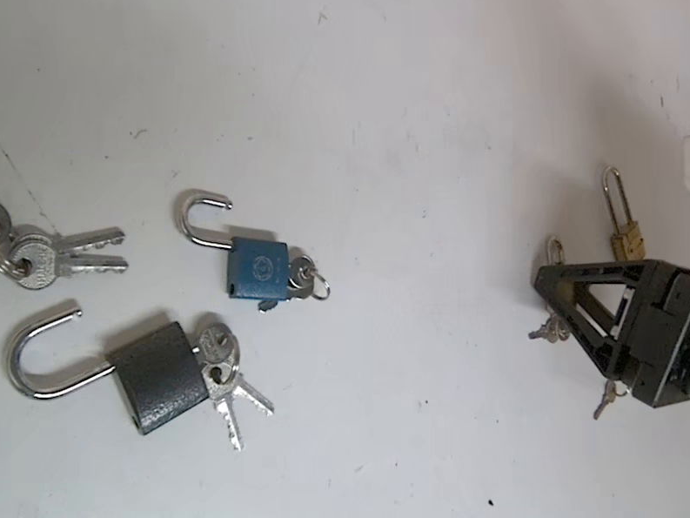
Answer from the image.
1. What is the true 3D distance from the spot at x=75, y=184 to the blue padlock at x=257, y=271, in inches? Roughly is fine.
3 in.
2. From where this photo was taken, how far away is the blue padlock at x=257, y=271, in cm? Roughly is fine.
25 cm.
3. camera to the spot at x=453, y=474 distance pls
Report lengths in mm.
324 mm.
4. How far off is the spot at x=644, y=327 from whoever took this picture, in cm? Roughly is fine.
30 cm.
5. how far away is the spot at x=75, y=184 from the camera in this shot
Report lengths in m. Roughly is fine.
0.22 m.
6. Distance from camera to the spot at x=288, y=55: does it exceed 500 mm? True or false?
False.
